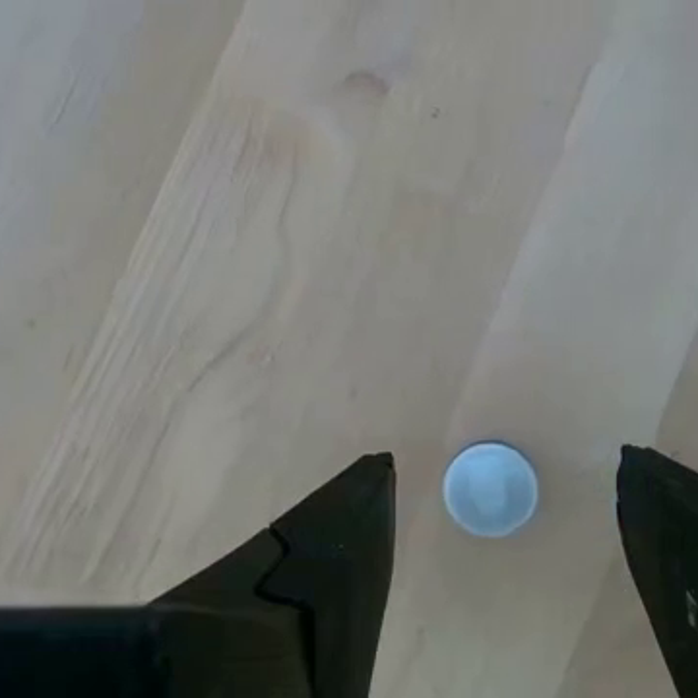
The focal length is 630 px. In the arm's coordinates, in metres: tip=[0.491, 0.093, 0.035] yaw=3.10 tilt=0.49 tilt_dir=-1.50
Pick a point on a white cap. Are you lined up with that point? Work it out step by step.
White cap: pixel (491, 481)
Going straight down, the gripper lands at: (498, 461)
Error right in the image ≈ -0.001 m
Error up in the image ≈ -0.005 m
Image right, in the arm's axes = (cos(yaw), sin(yaw)) = (cos(3.10), sin(3.10)) = (-0.999, 0.042)
Image up, in the arm's axes = (-sin(yaw), cos(yaw)) = (-0.042, -0.999)
Move = error right * image right + error up * image up = -0.001 * (-0.999, 0.042) + (-0.005) * (-0.042, -0.999) = (0.001, 0.005) m
New position = tip + move = (0.491, 0.093) + (0.001, 0.005) = (0.492, 0.098) m
Distance to move = sqrt(0.001^2 + 0.005^2) = 0.005 m
Lined up (within 0.02 m)? 0.005 < 0.02, so yes
